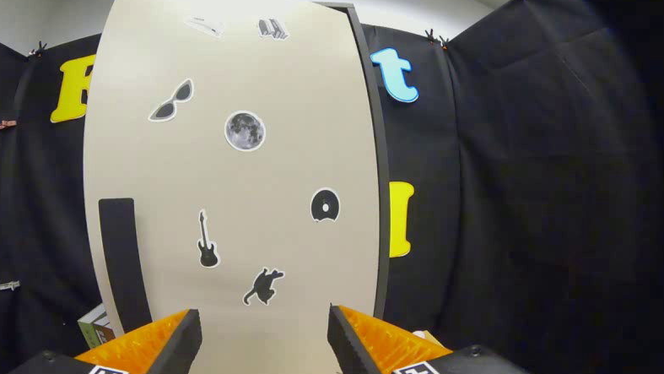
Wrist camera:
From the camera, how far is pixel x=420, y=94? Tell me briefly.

43.0 inches, roughly.

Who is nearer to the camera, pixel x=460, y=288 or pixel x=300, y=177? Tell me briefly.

pixel x=300, y=177

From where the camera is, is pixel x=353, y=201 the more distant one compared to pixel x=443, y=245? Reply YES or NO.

NO

